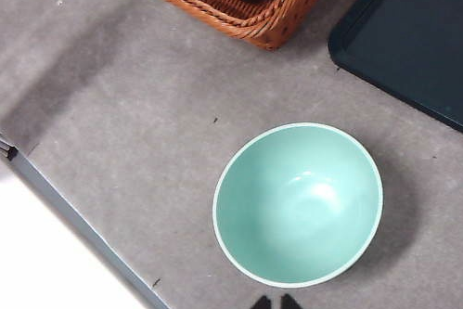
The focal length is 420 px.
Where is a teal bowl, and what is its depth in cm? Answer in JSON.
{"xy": [298, 199], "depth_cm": 34.5}
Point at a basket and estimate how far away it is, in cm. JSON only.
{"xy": [267, 23], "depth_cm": 33.8}
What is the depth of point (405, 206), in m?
0.32
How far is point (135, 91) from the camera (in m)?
0.44
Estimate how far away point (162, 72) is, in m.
0.44
